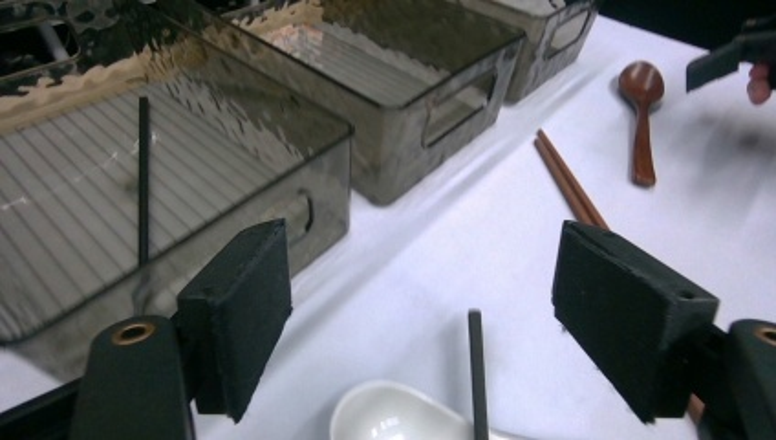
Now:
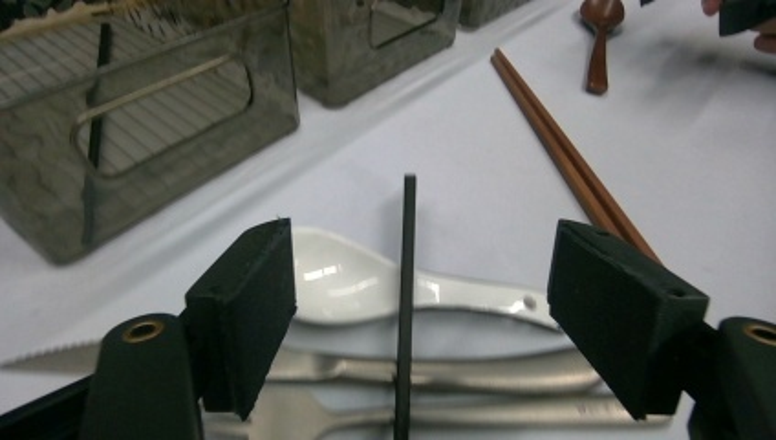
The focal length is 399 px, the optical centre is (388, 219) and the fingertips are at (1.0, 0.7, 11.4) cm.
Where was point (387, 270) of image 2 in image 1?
[457, 426]
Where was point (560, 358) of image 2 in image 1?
out of view
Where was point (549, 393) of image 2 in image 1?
out of view
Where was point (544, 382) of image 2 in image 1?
out of view
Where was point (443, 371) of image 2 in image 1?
out of view
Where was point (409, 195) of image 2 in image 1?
[475, 336]
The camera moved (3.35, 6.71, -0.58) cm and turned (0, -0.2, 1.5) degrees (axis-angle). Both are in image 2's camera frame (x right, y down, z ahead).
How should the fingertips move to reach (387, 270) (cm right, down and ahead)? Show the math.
Match in image 1: (457, 426)
Lens distortion: small
Without the rotation = (457, 426) rotated by (0, 0.2, -1.5) degrees = (464, 424)
Disparity in y = 424 − 270 = 154 px
Pixels from centre = 424 − 219 = 205 px
Depth = (focal length × move down − pixels from centre × move ahead) / disparity = (399 × 6.71 − 205 × (-0.58)) / 154 = (2677.29 − (-118.9)) / 154 = 2796.19 / 154 = 18.2 cm
Right of the camera = (x − centre x) × depth / focal length = (387 − 388) × 18.2 / 399 = 0.0 cm
Down from the camera = (y − centre y) × depth / focal length = (270 − 219) × 18.2 / 399 = 2.3 cm
Offset = (right, down, depth) − fingertips = (0.0, 2.3, 18.2) − (1.0, 0.7, 11.4) = (-1.0, 1.6, 6.8) cm
Between the fingers? no
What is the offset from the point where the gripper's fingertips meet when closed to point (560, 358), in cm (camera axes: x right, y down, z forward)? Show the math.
Match in image 1: out of view, so can't triangulate
Depth by eye ≈ 16.0 cm
Right of the camera = (x − centre x) × depth / focal length = (560 − 388) × 16.0 / 399 = 6.9 cm
Down from the camera = (y − centre y) × depth / focal length = (358 − 219) × 16.0 / 399 = 5.6 cm
Offset = (right, down, depth) − fingertips = (6.9, 5.6, 16.0) − (1.0, 0.7, 11.4) = (5.9, 4.9, 4.6) cm
Between the fingers? no
